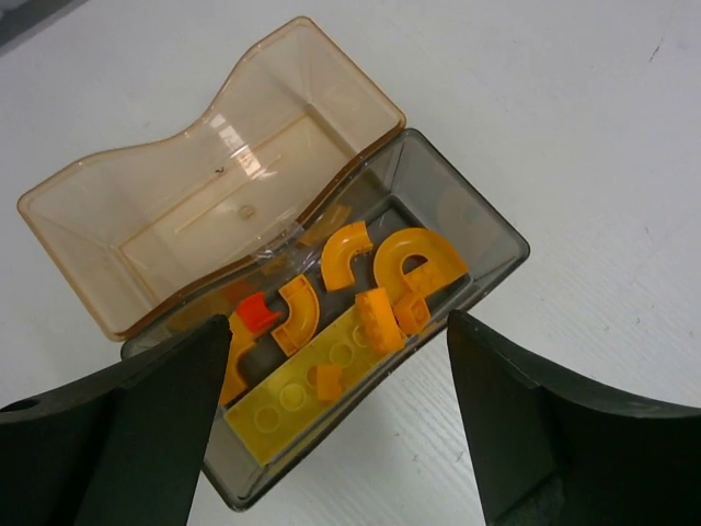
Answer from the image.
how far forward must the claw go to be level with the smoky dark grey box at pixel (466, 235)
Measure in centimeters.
The smoky dark grey box at pixel (466, 235): 7.2 centimeters.
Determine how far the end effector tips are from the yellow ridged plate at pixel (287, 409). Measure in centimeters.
Distance is 8.6 centimeters.
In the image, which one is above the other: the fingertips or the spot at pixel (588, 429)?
The fingertips appear above the spot at pixel (588, 429) in the image.
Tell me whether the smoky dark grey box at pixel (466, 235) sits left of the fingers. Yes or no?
No.
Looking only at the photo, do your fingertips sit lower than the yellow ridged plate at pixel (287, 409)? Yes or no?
No.
